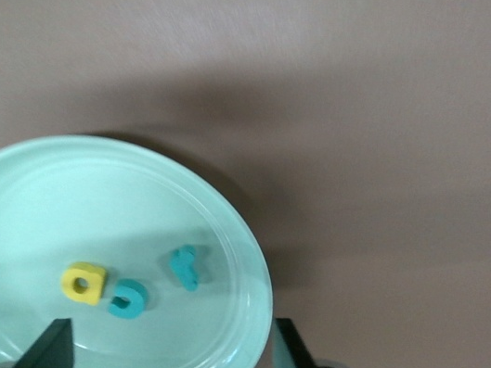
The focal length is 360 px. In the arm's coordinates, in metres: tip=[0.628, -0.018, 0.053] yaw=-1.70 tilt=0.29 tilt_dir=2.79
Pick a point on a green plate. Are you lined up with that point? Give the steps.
Green plate: pixel (46, 204)
Spot straight below the gripper: (184, 269)
Error right in the picture ≈ -0.078 m
Error up in the picture ≈ 0.038 m
Picture right, in the arm's axes = (cos(yaw), sin(yaw)) = (cos(-1.70), sin(-1.70)) = (-0.129, -0.992)
Picture up, in the arm's axes = (-sin(yaw), cos(yaw)) = (0.992, -0.129)
Move = error right × picture right + error up × picture up = -0.078 × (-0.129, -0.992) + 0.038 × (0.992, -0.129) = (0.048, 0.072) m
New position = tip + move = (0.628, -0.018) + (0.048, 0.072) = (0.676, 0.054) m
Distance to move = √(0.048² + 0.072²) = 0.087 m
Lined up (within 0.02 m)? 0.087 ≥ 0.02, so no
